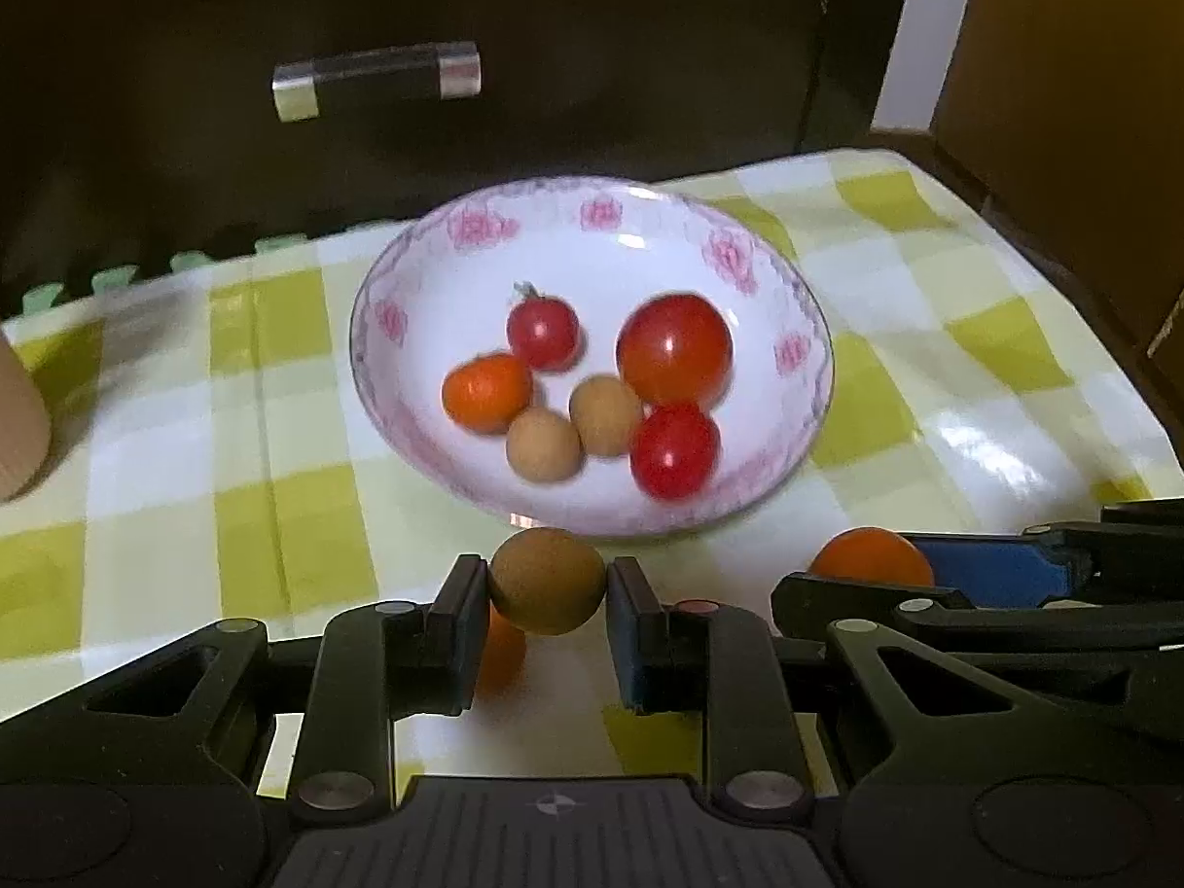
Relative to where the white floral-rimmed china plate near column 596, row 243 is, is the tan round fruit near column 548, row 577 closer to the lens or farther from it?
Closer

With the small stemmed red tomato near column 543, row 327 as the fixed target, is the tan round fruit near column 548, row 577 moved down or up in the image?
Up

What displacement of the brown round fruit near column 543, row 441, in camera-frame left/right, up/down and forward/back, would make it coincide with the tan round fruit near column 548, row 577?
Right by 2 mm, down by 24 mm, back by 95 mm

to bring the small stemmed red tomato near column 543, row 327 to the tan round fruit near column 548, row 577, closer to camera or farther from camera?
Closer

In the wrist camera image, which vertical direction is the white floral-rimmed china plate near column 596, row 243 from the tan round fruit near column 548, row 577? Reply with down or up.
Up

